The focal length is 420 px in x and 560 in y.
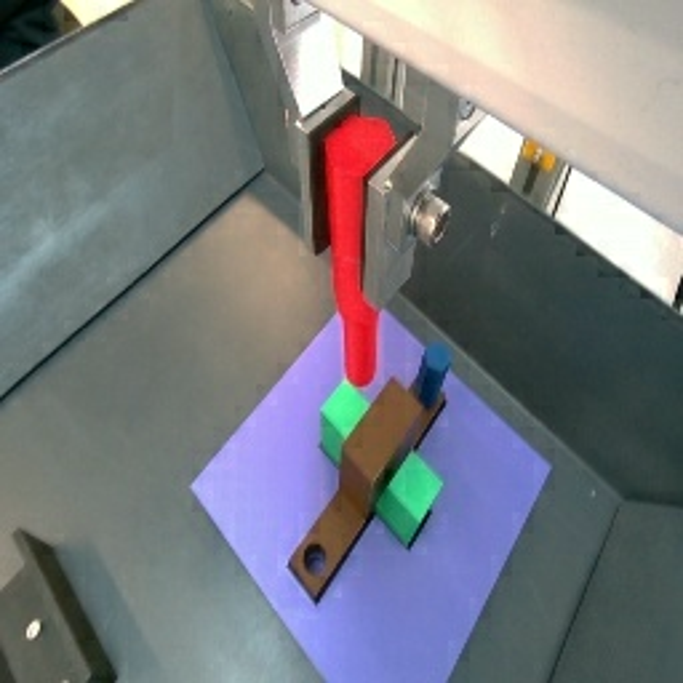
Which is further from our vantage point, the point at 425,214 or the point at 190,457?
the point at 190,457

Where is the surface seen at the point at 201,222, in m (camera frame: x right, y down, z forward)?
(-0.180, -0.121, 0.563)

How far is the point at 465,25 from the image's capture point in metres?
0.066

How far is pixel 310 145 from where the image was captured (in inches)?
4.97

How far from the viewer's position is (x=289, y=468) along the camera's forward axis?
371 millimetres

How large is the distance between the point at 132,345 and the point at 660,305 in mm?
517

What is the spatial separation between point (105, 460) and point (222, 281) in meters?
0.202

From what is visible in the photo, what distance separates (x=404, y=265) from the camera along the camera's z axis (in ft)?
0.454

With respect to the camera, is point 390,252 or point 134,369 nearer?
point 390,252

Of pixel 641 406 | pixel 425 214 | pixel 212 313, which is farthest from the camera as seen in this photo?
pixel 212 313

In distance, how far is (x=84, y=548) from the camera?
0.392 m

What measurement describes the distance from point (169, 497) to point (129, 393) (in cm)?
10.7

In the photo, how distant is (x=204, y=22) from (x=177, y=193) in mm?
175

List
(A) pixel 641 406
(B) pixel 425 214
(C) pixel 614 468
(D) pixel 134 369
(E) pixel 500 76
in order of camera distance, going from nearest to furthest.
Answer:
(E) pixel 500 76
(B) pixel 425 214
(A) pixel 641 406
(C) pixel 614 468
(D) pixel 134 369

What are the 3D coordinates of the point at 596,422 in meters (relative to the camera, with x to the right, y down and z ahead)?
(0.256, 0.060, 0.403)

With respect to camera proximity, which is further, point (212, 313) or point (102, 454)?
point (212, 313)

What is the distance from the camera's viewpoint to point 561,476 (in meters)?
0.426

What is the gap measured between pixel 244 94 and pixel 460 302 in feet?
1.184

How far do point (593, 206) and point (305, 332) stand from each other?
0.434m

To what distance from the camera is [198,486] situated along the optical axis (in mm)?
363

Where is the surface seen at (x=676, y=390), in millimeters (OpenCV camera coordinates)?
(281, 31, 339)

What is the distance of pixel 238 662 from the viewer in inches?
14.00

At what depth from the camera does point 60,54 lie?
0.469 m
